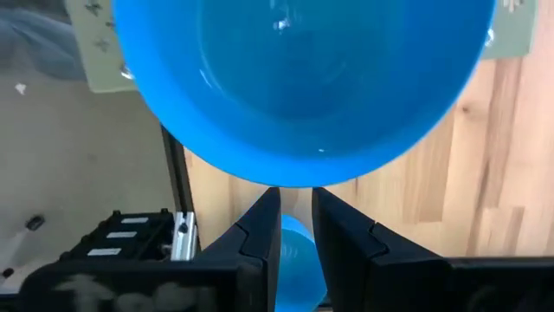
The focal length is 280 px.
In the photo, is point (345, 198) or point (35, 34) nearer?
point (345, 198)

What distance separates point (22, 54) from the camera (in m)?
1.05

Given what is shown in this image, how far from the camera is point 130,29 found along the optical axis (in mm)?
96

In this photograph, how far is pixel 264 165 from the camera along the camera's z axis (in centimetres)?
11.4

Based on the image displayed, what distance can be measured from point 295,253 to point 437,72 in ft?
0.84

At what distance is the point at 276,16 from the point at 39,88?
4.430ft

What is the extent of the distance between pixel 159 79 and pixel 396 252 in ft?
0.32

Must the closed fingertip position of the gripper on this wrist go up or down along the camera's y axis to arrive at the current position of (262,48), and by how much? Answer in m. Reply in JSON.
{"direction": "up", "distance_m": 0.065}

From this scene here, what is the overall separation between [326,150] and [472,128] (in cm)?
23.9

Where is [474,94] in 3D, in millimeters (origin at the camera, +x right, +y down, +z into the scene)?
(190, -57, 268)

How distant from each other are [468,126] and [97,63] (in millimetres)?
313

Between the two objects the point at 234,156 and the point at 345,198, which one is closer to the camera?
the point at 234,156

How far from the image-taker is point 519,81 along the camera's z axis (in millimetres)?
263

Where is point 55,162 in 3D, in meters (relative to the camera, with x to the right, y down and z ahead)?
(-0.931, 0.036, 1.182)

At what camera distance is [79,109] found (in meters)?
1.11

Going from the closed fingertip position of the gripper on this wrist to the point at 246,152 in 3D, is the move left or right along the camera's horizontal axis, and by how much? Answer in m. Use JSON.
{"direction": "left", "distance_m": 0.023}

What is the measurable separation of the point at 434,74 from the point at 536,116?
264 millimetres

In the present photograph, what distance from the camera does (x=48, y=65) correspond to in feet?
3.46

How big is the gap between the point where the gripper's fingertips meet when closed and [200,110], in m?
0.06

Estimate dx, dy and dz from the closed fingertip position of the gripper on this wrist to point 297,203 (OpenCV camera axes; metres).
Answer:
(0.013, 0.035, 0.201)

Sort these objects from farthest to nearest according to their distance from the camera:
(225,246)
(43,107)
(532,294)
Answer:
(43,107), (225,246), (532,294)

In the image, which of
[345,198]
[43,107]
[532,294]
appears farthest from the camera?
[43,107]

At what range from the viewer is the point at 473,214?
1.003 ft

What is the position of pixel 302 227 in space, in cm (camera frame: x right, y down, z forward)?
(2.7, 7.5, 28.8)

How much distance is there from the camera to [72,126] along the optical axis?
3.709ft

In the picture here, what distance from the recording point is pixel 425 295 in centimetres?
4.3

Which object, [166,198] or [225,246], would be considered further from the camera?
[166,198]
